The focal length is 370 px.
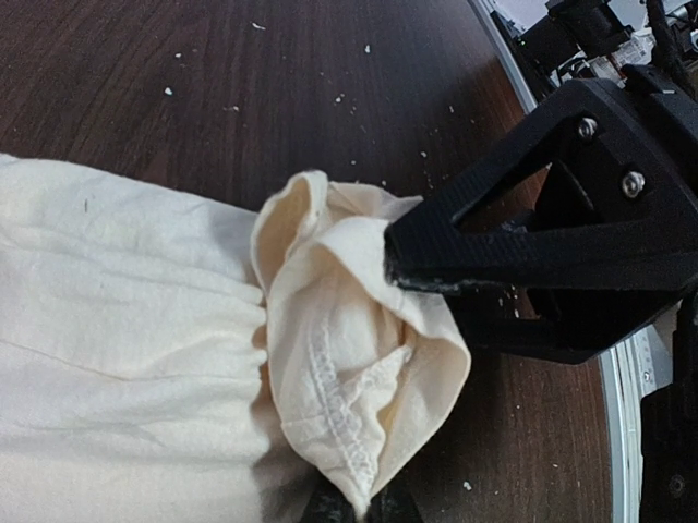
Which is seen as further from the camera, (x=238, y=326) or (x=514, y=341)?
(x=514, y=341)

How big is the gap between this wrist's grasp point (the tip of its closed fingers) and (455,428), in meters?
0.048

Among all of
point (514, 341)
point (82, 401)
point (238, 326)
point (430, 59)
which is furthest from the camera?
point (430, 59)

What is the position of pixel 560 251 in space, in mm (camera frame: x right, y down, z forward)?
(44, -5, 72)

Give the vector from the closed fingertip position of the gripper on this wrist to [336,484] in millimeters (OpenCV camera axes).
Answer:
(-6, -7, -23)

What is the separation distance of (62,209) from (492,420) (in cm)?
16.5

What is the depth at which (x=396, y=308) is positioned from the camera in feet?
0.261

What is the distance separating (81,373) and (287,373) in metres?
0.048

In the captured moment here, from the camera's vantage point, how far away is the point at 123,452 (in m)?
0.061

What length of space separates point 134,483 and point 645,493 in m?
0.146

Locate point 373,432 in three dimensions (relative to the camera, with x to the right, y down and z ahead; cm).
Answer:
(0.3, 3.4, 7.2)

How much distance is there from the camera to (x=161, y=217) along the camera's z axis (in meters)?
0.086

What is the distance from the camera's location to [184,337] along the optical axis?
3.12 inches

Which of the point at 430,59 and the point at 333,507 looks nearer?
the point at 333,507

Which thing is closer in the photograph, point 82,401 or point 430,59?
point 82,401

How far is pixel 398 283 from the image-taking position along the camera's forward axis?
0.271 ft

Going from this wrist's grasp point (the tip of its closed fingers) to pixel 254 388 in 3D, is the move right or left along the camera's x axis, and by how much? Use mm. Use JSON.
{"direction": "left", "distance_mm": 27}

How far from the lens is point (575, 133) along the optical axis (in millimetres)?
85

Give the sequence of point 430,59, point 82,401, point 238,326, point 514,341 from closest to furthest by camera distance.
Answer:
point 82,401 → point 238,326 → point 514,341 → point 430,59

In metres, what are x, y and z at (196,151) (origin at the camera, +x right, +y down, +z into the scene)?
(-0.052, -0.039, 0.107)

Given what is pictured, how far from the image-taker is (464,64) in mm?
256

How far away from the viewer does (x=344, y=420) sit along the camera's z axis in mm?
72

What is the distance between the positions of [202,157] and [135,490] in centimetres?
9.7

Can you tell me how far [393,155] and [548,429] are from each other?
155 millimetres

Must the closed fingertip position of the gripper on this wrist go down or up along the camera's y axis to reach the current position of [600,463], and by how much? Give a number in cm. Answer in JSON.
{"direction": "down", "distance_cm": 7.1}

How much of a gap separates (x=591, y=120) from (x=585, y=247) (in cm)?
4.0

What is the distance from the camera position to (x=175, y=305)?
7.9 centimetres
